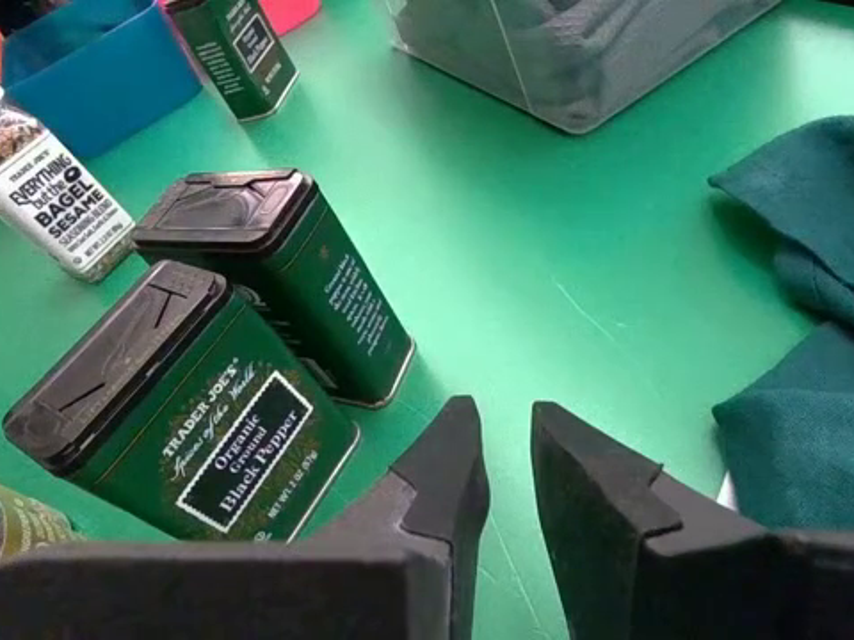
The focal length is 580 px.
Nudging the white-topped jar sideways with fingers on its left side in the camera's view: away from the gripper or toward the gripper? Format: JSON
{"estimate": "toward the gripper"}
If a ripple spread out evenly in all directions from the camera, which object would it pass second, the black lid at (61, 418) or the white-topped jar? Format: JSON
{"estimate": "the white-topped jar"}
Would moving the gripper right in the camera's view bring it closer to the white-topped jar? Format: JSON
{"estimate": "no"}
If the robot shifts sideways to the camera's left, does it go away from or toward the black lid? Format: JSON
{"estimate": "toward"}
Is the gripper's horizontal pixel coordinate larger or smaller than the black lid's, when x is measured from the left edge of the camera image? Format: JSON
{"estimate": "larger"}
